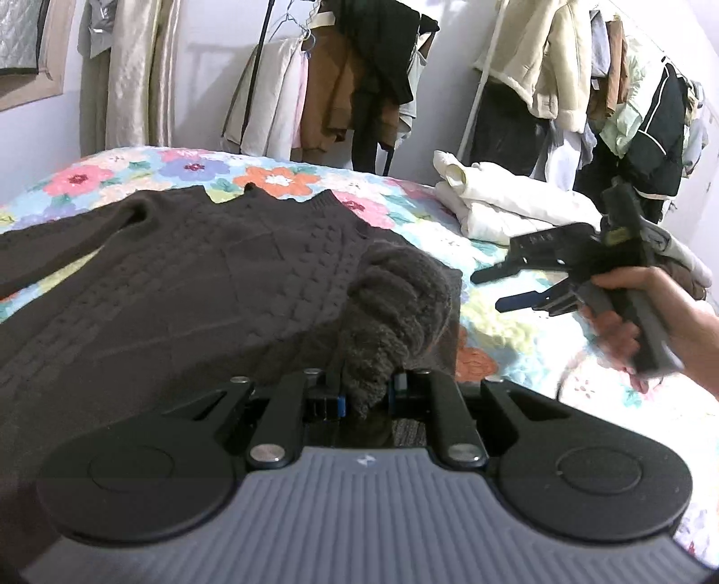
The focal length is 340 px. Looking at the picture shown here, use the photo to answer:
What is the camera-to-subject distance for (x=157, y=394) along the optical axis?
8.80 inches

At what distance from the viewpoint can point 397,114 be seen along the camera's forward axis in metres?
1.044

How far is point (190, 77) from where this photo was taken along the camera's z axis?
105.8 centimetres

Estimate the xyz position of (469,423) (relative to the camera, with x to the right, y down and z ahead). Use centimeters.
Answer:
(2.6, 3.2, 7.5)

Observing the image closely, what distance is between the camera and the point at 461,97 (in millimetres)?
1279

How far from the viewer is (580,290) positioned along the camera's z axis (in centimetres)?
27.9

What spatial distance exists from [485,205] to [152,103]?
1174 millimetres

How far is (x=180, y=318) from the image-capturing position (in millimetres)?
298

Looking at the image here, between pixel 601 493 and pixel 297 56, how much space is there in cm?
112.5

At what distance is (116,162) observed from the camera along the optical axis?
0.588m

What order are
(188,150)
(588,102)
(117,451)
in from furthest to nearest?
(588,102) > (188,150) > (117,451)

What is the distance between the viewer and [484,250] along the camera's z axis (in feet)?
2.086

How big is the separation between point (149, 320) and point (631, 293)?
17.65 inches

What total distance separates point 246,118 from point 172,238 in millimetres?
820

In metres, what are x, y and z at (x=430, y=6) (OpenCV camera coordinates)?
(0.300, -1.248, 1.059)

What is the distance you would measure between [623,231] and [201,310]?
40.7cm

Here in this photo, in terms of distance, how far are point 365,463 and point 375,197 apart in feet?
2.301

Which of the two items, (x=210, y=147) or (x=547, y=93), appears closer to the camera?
(x=547, y=93)

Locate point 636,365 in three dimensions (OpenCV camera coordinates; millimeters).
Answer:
(232, 63, 212)

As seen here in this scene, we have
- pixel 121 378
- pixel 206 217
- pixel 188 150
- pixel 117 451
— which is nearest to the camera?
pixel 117 451

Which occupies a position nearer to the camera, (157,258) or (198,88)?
(157,258)

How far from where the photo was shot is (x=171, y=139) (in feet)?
3.817
